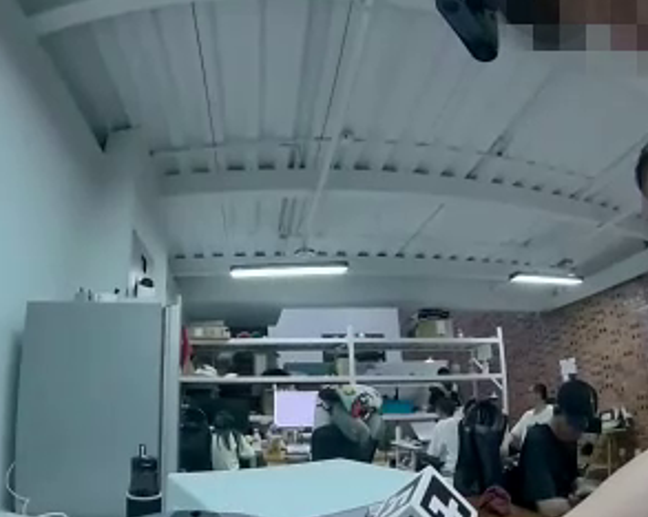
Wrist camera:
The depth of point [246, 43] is 1.70 metres.
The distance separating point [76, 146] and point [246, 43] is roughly 1.05 metres.
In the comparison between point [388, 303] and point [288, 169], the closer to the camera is point [288, 169].
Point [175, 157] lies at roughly 2.35 metres from the camera.
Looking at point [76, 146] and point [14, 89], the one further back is point [76, 146].
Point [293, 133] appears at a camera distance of 2.38 metres.
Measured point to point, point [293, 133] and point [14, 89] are 1.72 metres apart.
